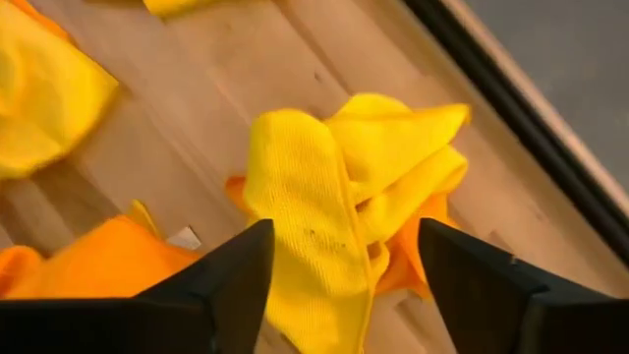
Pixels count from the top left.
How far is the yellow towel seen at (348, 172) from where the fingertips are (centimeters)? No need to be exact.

9 cm

